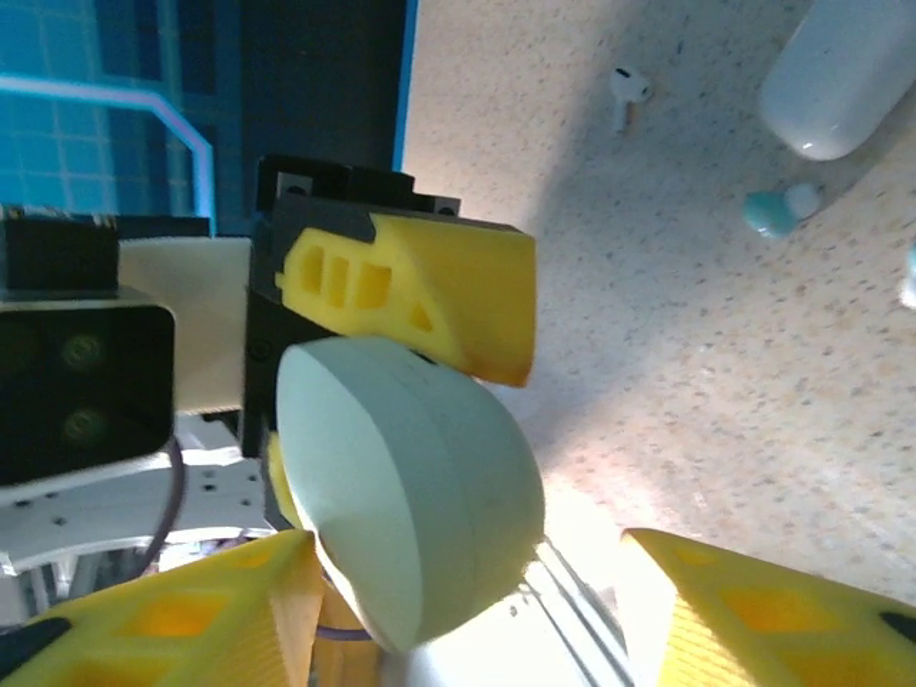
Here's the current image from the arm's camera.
Along the hand's own axes, what displacement gets it to the white earbud at pixel column 629, row 89 in cm? Roughly is fine. Use signs: + is right and up and forward. (+8, +7, +24)
From the fingertips, how far forward (along the gripper axis) is the small teal earbud at pixel column 780, row 211 in cm? Roughly is fine. 14
To center the small teal earbud at pixel column 780, row 211 on the gripper's axis, what sideways and vertical motion is required in cm? Roughly is fine. Positive means right and up. (+12, +3)
